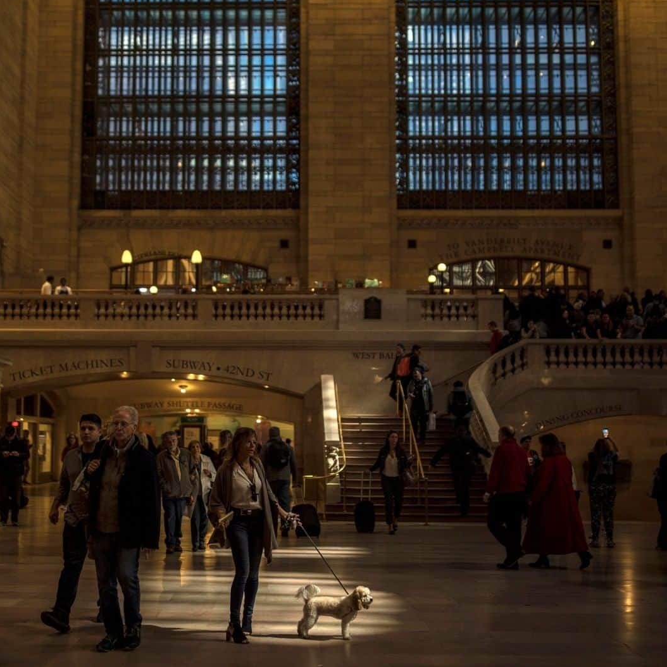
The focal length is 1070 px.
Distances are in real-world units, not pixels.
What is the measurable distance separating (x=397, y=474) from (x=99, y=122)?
19.9 metres

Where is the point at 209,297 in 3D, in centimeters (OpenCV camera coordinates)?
(-274, -79, 2371)

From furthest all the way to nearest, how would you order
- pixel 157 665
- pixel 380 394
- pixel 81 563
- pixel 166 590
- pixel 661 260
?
1. pixel 661 260
2. pixel 380 394
3. pixel 166 590
4. pixel 81 563
5. pixel 157 665

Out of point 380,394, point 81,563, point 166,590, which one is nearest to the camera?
point 81,563

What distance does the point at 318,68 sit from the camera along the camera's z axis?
3066cm

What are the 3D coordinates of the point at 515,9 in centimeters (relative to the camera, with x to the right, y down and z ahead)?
(538, -959, 3175)

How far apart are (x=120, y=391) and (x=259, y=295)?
7177mm

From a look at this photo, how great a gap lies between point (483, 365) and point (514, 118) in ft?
41.3

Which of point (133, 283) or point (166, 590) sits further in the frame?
point (133, 283)

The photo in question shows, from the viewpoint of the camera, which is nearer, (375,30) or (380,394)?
(380,394)

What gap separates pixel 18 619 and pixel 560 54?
2745 centimetres

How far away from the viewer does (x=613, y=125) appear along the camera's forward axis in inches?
1236

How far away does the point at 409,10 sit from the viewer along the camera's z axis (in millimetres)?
31848

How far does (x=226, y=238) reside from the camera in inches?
1215

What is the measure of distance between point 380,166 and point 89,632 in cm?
2407

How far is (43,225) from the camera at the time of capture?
100 feet

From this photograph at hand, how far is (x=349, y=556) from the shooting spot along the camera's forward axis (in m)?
12.1

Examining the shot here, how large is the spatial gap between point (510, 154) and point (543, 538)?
71.3ft

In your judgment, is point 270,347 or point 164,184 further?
point 164,184

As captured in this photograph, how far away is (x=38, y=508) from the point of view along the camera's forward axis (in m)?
20.0

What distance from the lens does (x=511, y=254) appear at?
3079 centimetres

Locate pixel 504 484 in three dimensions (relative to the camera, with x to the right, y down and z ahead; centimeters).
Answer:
(181, 160, 1139)

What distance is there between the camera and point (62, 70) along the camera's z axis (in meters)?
31.1
